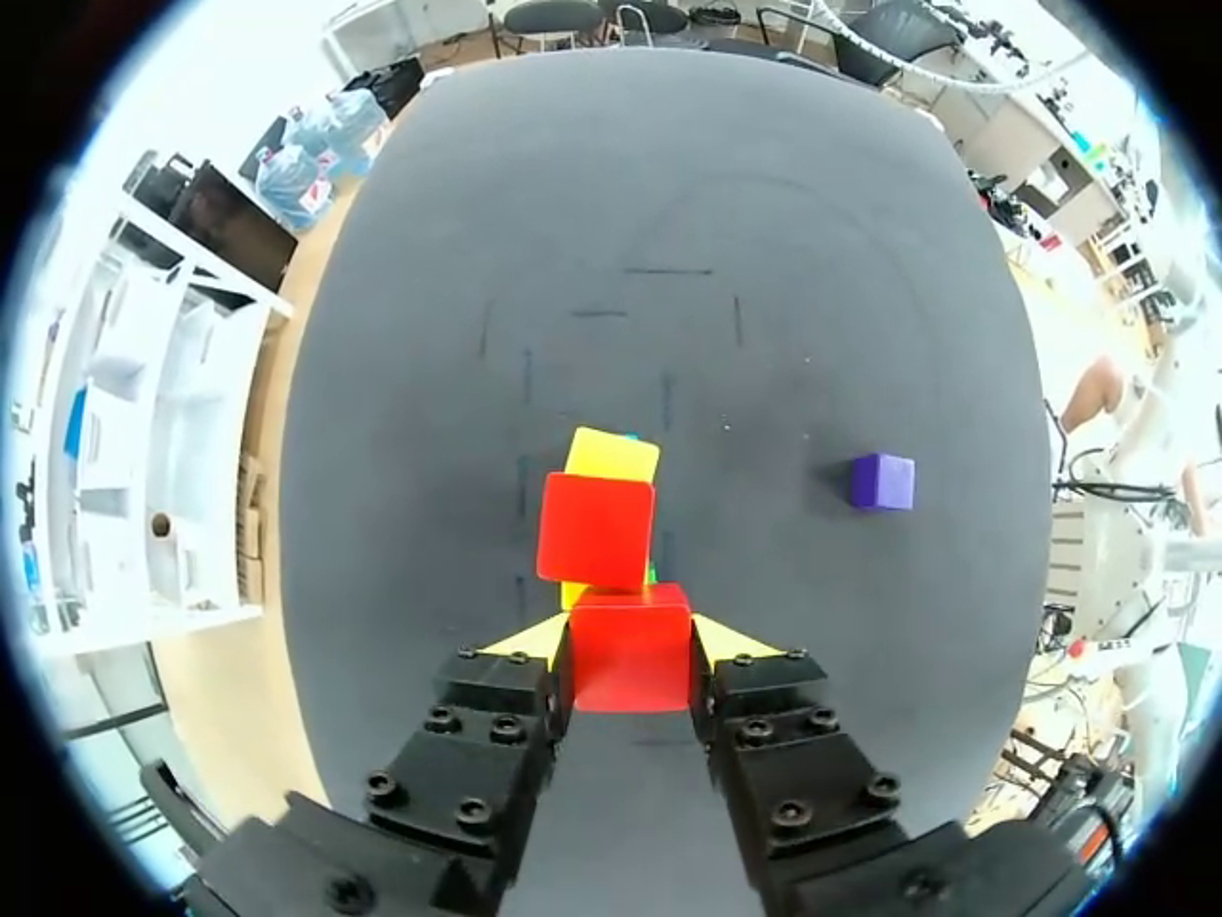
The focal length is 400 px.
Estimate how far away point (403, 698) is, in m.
0.213
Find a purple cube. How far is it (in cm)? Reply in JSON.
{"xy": [884, 478], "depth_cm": 19.5}
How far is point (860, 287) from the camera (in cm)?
23.9
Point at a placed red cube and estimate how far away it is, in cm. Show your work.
Pixel: (596, 524)
Opposite edges: (541, 525), (650, 537)
Apparent size = sqrt((650 - 541)**2 + (537 - 525)**2) = 110 px
True size ~ 3.0 cm
Distance = focal length * true size / apparent size = 400 * 3.0 / 110 = 10.9 cm
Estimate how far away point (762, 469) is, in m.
0.227
